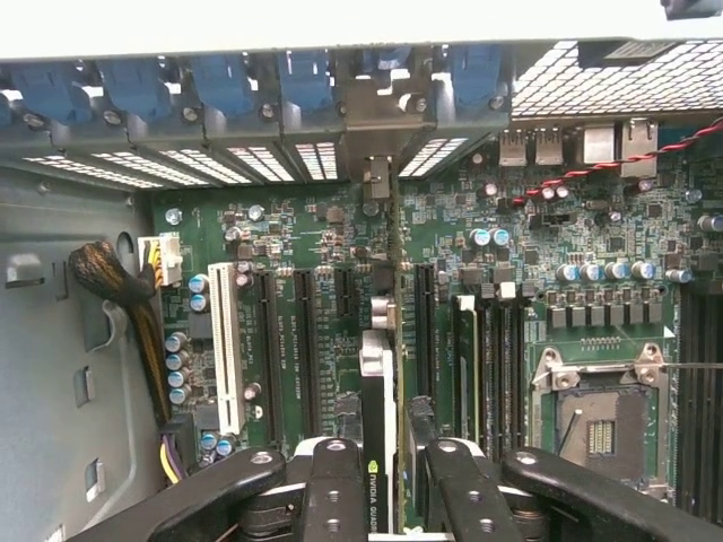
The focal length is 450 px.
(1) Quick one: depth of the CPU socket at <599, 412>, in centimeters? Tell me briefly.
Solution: The CPU socket at <599, 412> appears at a camera distance of 24.1 cm.
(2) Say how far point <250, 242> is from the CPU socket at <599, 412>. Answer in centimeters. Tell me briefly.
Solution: The estimated distance from the CPU socket at <599, 412> to point <250, 242> is 20.9 cm.
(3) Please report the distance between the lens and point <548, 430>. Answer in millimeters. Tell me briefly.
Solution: Point <548, 430> sits 241 mm from the camera.
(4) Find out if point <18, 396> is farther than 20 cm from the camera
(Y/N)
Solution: N
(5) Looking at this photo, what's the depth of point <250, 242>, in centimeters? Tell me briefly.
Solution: From the lens, point <250, 242> is about 22.9 cm away.
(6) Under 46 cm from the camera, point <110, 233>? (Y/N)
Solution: Y
